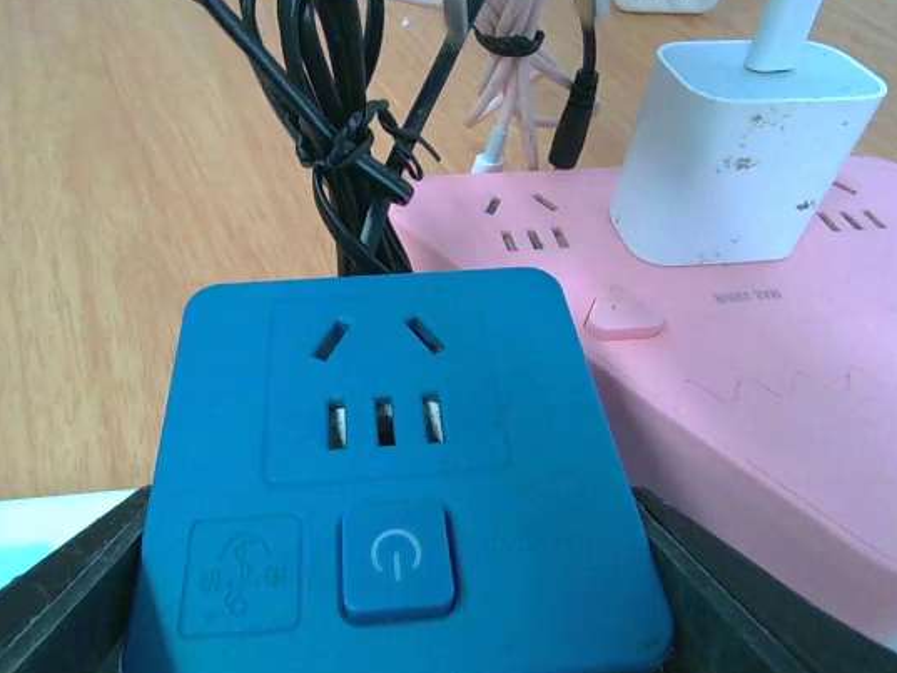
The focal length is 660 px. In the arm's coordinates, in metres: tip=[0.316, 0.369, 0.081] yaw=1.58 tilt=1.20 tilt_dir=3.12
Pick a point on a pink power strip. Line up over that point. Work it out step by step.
Pink power strip: pixel (765, 388)
Spot straight below the gripper: (395, 525)
Gap right in the image ≈ 0.073 m
Gap up in the image ≈ 0.033 m
Image right, in the arm's axes = (cos(yaw), sin(yaw)) = (cos(1.58), sin(1.58)) = (-0.009, 1.000)
Image up, in the arm's axes = (-sin(yaw), cos(yaw)) = (-1.000, -0.009)
Move = gap right × image right + gap up × image up = 0.073 × (-0.009, 1.000) + 0.033 × (-1.000, -0.009) = (-0.034, 0.073) m
New position = tip + move = (0.316, 0.369) + (-0.034, 0.073) = (0.282, 0.442) m
Distance to move = √((-0.034)² + 0.073²) = 0.081 m
Lined up to begin with (within 0.02 m)? 0.081 ≥ 0.02, so no
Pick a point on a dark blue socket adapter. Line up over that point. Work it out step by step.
Dark blue socket adapter: pixel (393, 510)
Spot straight below the gripper: (395, 525)
Gap right in the image ≈ -0.001 m
Gap up in the image ≈ -0.007 m, after correcting for the viewing angle (in raw pixels, the point is above the landing spot)
Image right, in the arm's axes = (cos(yaw), sin(yaw)) = (cos(1.58), sin(1.58)) = (-0.009, 1.000)
Image up, in the arm's axes = (-sin(yaw), cos(yaw)) = (-1.000, -0.009)
Move = gap right × image right + gap up × image up = -0.001 × (-0.009, 1.000) + (-0.007) × (-1.000, -0.009) = (0.007, -0.001) m
New position = tip + move = (0.316, 0.369) + (0.007, -0.001) = (0.323, 0.368) m
Distance to move = √(0.007² + (-0.001)²) = 0.007 m
Lined up to begin with (within 0.02 m)? 0.007 < 0.02, so yes
